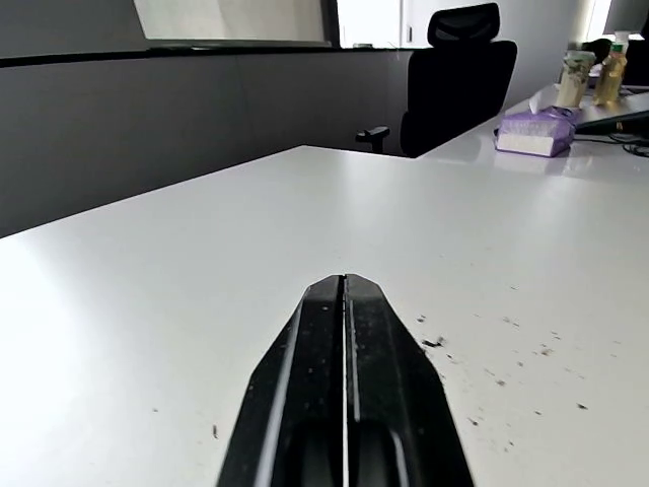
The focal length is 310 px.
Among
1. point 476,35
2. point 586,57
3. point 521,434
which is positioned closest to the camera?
point 521,434

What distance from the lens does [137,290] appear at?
0.874 feet

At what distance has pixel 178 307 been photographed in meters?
0.242

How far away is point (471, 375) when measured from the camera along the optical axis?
17.7cm

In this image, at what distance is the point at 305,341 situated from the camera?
6.7cm

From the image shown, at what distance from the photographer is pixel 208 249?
0.322m

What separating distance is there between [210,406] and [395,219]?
26.3cm

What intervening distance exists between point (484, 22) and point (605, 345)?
5.471 feet

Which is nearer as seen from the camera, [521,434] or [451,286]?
[521,434]

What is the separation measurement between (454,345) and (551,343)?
0.059 m

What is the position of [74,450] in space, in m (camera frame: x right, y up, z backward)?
(-0.131, -0.094, -0.153)

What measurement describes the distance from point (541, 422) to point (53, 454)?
0.244 meters

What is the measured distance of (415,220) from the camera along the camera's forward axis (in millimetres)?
347

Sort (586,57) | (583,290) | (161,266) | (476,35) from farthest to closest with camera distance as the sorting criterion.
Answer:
(476,35) → (586,57) → (161,266) → (583,290)

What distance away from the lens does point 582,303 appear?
221mm

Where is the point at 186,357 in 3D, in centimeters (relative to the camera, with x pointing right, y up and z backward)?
(-9.7, -6.1, -20.0)

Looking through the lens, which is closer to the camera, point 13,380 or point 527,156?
point 13,380

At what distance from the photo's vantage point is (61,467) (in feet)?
0.481

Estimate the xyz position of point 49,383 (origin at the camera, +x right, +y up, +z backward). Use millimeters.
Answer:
(-178, -74, -190)

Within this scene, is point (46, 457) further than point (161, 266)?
No

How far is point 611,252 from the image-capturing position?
272 millimetres

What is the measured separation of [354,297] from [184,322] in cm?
19.3

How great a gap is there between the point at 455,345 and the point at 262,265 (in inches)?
7.06
